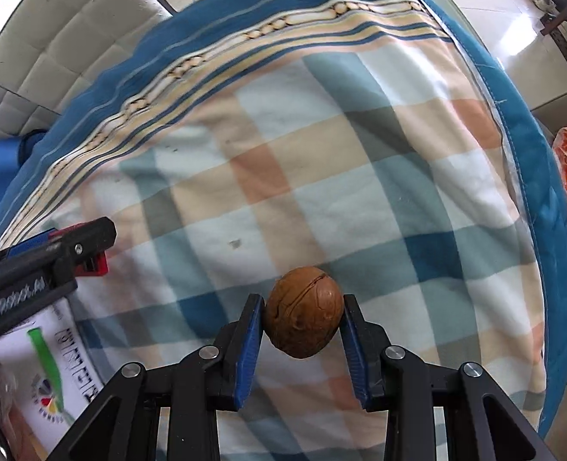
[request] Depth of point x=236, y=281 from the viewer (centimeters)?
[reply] 15.3 cm or so.
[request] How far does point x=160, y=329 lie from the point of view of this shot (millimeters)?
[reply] It's roughly 168 mm from the lens.
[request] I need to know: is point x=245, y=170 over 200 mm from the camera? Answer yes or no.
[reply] No.
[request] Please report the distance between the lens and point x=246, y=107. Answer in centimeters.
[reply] About 13.4 cm.
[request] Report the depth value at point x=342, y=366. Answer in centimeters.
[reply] Estimated at 14.3 cm.
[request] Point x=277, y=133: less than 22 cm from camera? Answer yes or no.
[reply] Yes.
